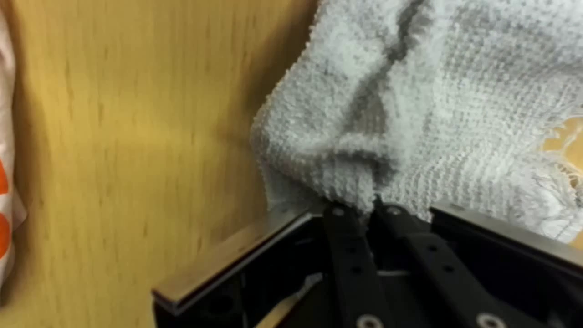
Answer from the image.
- I'd like the distance from the camera to the surface at (189, 169). Use a full sentence.
- Relative to the camera, the surface at (189, 169) sits at a depth of 20.2 centimetres.
- how much further back is the surface at (180, 211) compared to the surface at (299, 159)
Use a full sentence.
- The surface at (180, 211) is more remote from the camera than the surface at (299, 159) by 7.6 centimetres.
- For this photo, is the surface at (502, 222) or the surface at (27, 273) closer to the camera? Use a full sentence.
- Of the surface at (502, 222) and the surface at (27, 273), the one in front from the camera's view is the surface at (502, 222).
- Along the viewing direction, how far away is the surface at (129, 156)? Use a full sentence.
- Along the camera's viewing axis, the surface at (129, 156) is 19.9 centimetres out.
- Depth of the surface at (130, 206) from the viewer? Use a full sentence.
- The surface at (130, 206) appears at a camera distance of 21.0 centimetres.
